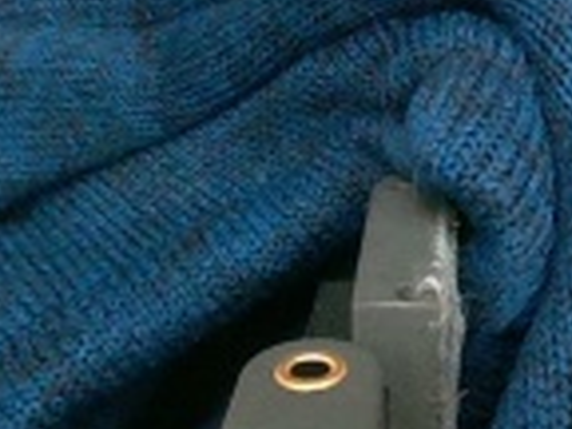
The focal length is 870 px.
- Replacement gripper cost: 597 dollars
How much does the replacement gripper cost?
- The replacement gripper costs 597 dollars.
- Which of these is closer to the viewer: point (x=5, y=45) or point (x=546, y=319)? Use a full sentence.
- Of point (x=5, y=45) and point (x=546, y=319), the one in front from the camera's view is point (x=546, y=319).
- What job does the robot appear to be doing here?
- It seems to be handling or picking up a piece of soft fabric.
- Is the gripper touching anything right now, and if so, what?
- Yes, a grey finger appears to be touching a fold of blue knitted fabric.
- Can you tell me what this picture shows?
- It is a close-up of folded blue knitted fabric with grey gripper parts at the bottom, one of which has a brass-coloured ring around a dark hole.
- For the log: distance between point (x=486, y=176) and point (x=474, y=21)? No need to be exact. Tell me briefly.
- Straight-line distance, point (x=486, y=176) to point (x=474, y=21): 2 centimetres.
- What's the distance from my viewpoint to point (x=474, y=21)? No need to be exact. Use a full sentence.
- The range from the camera to point (x=474, y=21) is 10 centimetres.
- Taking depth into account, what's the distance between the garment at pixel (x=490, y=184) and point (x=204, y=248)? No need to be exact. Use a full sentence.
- Measured in 3D, the distance from the garment at pixel (x=490, y=184) to point (x=204, y=248) is 3 centimetres.
